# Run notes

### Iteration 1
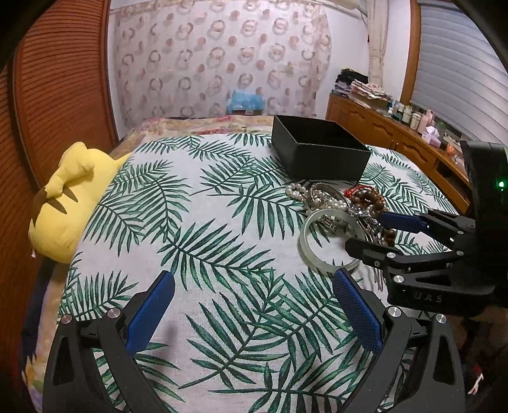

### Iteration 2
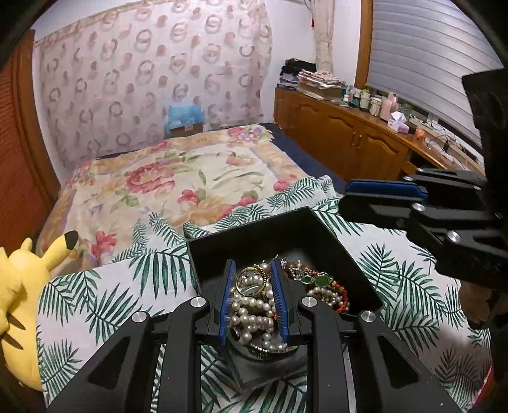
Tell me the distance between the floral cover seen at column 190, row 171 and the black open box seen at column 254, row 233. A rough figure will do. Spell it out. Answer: Thirty-one inches.
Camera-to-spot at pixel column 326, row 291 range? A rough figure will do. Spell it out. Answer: Six inches.
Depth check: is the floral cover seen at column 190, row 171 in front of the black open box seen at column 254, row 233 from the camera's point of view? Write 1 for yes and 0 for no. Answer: 0
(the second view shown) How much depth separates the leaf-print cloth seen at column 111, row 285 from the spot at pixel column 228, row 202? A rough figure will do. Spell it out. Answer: Twenty-one inches.
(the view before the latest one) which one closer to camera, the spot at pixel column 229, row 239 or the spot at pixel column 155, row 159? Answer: The spot at pixel column 229, row 239.
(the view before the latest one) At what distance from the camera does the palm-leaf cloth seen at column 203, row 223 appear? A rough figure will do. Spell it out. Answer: Eight inches.
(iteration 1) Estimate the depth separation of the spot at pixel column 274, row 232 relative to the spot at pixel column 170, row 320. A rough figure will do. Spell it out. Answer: Three inches.
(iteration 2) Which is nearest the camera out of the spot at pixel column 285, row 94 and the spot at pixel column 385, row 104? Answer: The spot at pixel column 385, row 104.
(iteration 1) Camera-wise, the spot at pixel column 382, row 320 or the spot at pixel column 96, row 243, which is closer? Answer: The spot at pixel column 382, row 320.
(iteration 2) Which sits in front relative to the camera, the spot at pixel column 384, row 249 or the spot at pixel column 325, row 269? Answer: The spot at pixel column 325, row 269.
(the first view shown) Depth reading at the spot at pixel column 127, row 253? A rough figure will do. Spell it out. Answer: Six inches.
